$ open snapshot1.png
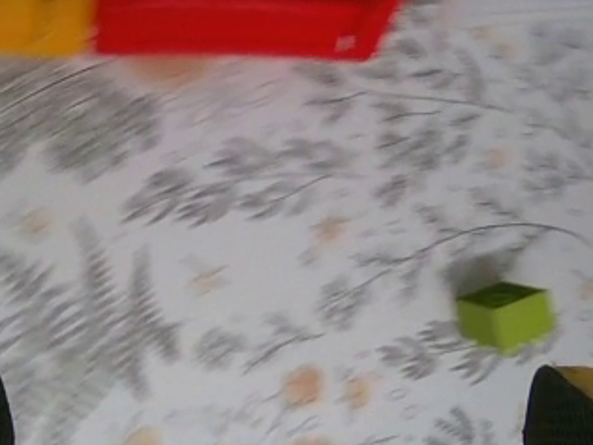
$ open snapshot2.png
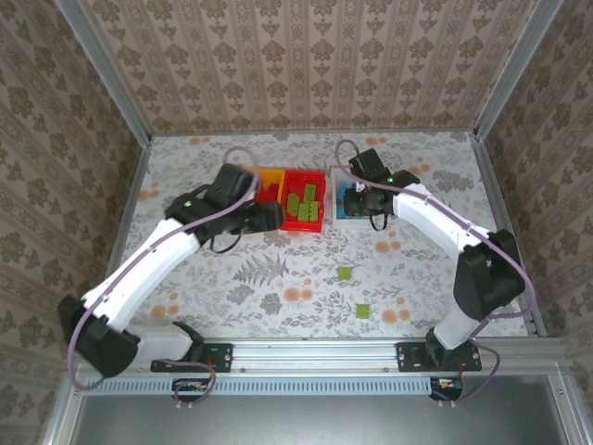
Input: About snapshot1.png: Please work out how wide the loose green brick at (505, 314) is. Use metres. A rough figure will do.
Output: 0.04
